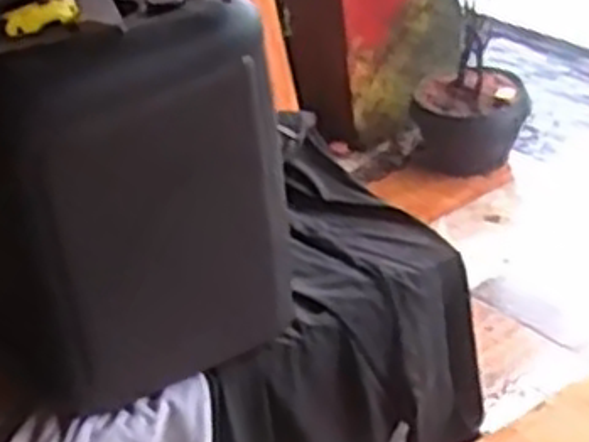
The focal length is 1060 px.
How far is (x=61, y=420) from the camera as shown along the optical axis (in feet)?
2.904

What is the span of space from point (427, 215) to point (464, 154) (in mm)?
220

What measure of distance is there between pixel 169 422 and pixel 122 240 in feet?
0.663

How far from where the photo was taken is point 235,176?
2.760 ft

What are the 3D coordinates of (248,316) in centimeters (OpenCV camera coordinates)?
(-4.0, 8.3, 91.6)

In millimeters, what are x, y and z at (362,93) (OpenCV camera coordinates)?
(188, -354, 2973)

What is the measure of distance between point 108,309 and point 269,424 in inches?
9.49

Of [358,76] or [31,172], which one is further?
[358,76]

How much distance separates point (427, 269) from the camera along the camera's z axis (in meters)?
1.069

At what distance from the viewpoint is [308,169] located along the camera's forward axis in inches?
47.00

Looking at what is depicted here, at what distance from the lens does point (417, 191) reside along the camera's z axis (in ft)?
9.507

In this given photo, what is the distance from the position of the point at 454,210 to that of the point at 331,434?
70.60 inches

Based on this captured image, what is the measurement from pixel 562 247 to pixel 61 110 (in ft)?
6.910

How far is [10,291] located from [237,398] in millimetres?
228

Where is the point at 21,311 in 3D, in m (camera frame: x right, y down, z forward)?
(-0.224, 0.074, 0.867)

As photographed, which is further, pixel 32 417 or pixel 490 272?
pixel 490 272

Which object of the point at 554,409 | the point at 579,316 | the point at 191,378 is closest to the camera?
the point at 554,409

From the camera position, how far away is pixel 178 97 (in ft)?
2.594

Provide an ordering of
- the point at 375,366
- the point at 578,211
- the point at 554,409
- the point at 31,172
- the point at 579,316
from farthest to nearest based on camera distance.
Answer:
the point at 578,211, the point at 579,316, the point at 375,366, the point at 554,409, the point at 31,172

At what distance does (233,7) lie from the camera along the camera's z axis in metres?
0.826

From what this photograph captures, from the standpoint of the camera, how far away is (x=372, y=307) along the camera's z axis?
1.024 meters

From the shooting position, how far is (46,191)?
749mm
